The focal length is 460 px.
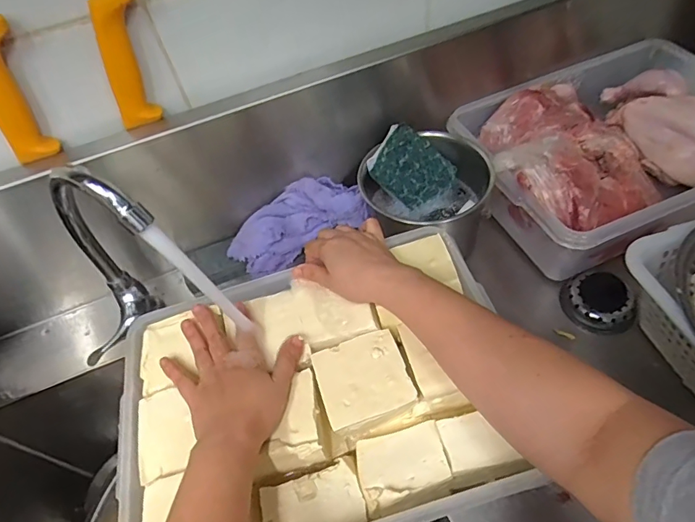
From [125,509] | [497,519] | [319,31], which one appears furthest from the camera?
[319,31]

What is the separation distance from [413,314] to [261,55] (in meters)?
0.52

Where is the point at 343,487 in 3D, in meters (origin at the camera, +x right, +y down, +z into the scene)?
(-0.003, 0.190, 0.382)

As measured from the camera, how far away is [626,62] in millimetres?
655

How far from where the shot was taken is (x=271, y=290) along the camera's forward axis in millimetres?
483

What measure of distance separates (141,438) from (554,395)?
0.35 metres

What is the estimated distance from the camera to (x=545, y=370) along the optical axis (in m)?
0.31

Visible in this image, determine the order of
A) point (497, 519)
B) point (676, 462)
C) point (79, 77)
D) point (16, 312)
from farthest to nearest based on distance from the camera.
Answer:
1. point (16, 312)
2. point (79, 77)
3. point (497, 519)
4. point (676, 462)

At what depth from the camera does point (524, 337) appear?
33.7 cm

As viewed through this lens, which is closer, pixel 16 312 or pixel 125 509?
pixel 125 509

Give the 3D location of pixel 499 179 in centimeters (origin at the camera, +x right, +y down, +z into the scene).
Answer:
(17.9, -9.5, 53.2)

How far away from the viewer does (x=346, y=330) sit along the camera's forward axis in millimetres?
431

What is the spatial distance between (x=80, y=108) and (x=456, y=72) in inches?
20.44

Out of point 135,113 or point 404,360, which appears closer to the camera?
point 404,360

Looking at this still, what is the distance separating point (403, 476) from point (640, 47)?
68.9cm

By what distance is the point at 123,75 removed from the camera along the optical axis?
0.45 metres

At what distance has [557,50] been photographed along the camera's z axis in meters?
0.72

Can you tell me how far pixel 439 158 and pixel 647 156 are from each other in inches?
11.62

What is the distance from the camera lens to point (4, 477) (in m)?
0.56

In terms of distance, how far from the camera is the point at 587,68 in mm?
672

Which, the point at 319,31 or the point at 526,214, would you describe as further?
the point at 319,31

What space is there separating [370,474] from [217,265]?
36.0 centimetres

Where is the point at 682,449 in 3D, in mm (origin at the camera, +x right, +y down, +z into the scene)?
(181, 102, 242)
